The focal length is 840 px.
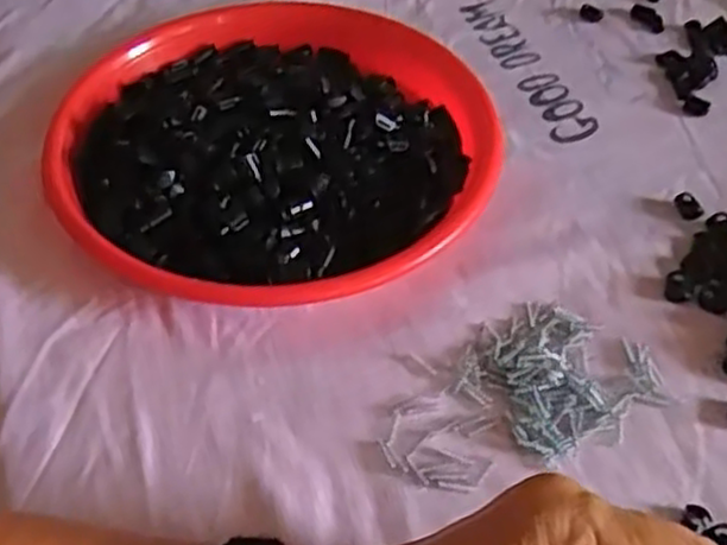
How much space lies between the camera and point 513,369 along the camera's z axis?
1.325ft

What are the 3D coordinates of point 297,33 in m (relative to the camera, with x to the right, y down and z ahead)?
(-0.045, -0.161, 0.558)

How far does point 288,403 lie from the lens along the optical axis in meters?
0.391

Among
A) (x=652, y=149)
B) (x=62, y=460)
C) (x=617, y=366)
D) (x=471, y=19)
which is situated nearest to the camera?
(x=62, y=460)

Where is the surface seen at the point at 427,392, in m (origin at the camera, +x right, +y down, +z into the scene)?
(0.029, 0.056, 0.398)

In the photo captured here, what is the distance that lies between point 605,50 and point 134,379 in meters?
0.382

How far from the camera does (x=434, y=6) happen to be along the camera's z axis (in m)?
0.603

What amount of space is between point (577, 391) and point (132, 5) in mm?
423

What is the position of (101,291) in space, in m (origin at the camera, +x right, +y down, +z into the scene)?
(-0.138, 0.010, 0.429)

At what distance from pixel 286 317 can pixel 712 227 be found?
23.0cm

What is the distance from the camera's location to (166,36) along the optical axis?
1.763ft

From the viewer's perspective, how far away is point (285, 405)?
0.390 metres

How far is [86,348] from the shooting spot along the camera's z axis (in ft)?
1.330

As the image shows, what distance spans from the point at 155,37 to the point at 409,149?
0.195m

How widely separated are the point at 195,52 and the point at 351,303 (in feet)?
0.738

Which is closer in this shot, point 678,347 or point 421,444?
point 421,444

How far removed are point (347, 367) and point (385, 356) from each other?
0.019 meters

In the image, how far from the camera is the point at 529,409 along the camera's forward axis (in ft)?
1.286

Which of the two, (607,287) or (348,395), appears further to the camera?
(607,287)

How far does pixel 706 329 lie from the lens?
0.430 m

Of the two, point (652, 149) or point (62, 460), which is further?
point (652, 149)

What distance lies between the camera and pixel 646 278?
0.449 metres

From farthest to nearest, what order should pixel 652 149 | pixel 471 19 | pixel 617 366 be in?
1. pixel 471 19
2. pixel 652 149
3. pixel 617 366
